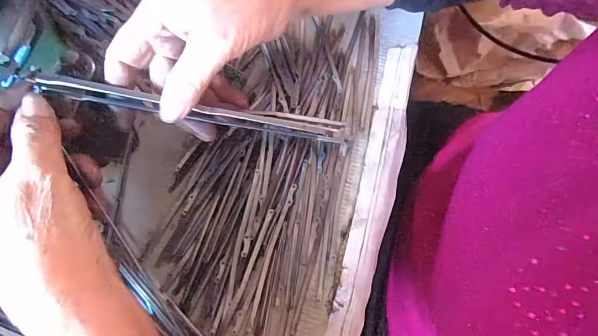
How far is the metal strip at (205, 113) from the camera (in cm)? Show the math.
Opposite edges: (31, 82), (343, 133)
Real span ≈ 19.7 cm
Span in pixels = √((343 − 31)² + (133 − 82)²) = 316 px
Focal length ≈ 380 px
Distance = focal length × real span ÷ span in pixels = 380 × 19.7 ÷ 316 = 23.7 cm
